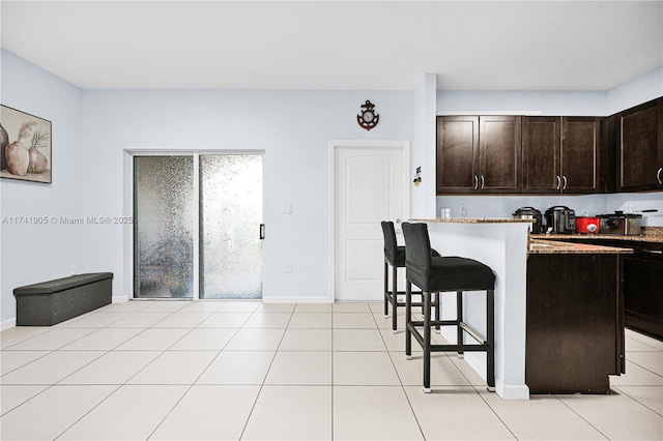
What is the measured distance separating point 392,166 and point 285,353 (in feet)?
8.90

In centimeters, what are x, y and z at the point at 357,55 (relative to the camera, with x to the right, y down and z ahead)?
(26, -164, 350)

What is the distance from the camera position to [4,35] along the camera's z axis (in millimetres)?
3145

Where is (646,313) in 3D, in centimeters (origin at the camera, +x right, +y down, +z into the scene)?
(292, 86, 327)

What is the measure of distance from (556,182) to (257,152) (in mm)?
3686

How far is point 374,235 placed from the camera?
4551 millimetres

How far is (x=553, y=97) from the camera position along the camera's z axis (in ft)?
14.7

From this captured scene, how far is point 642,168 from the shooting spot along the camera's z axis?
375 centimetres

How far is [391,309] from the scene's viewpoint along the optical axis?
167 inches

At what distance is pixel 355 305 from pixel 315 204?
1.35m

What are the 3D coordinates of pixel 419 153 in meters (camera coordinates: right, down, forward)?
(1.05, -0.80, 4.24)

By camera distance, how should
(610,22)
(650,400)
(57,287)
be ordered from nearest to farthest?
(650,400)
(610,22)
(57,287)

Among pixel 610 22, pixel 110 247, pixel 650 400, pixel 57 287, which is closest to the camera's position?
pixel 650 400

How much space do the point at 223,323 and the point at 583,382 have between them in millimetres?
3013

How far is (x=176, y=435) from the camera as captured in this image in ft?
5.78

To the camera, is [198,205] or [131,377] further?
[198,205]

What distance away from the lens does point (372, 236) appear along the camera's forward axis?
4.55 m

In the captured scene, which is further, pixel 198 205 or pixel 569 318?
pixel 198 205

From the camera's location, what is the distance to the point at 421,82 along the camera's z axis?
4121 mm

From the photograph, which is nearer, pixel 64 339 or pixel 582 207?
pixel 64 339

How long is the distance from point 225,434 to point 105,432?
615mm

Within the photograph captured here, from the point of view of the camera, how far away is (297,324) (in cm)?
356

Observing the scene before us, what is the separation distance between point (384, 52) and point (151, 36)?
2.14 metres
